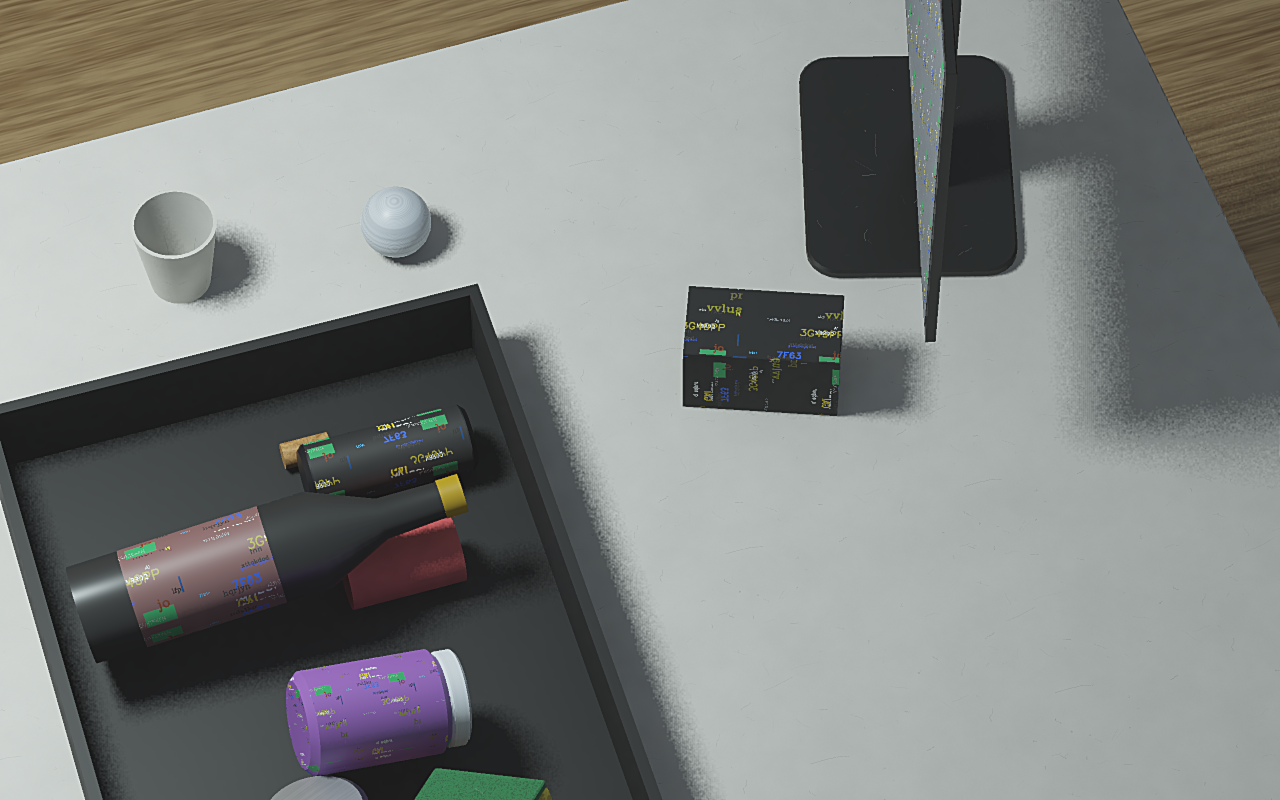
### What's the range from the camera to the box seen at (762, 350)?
3.9 meters

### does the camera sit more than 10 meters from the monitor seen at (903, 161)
no

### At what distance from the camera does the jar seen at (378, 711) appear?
3.7 meters

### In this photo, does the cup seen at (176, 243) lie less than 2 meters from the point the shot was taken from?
no

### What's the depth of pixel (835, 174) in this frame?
4.1 meters

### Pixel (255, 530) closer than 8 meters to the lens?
yes

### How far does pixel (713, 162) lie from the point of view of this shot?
4.1 meters

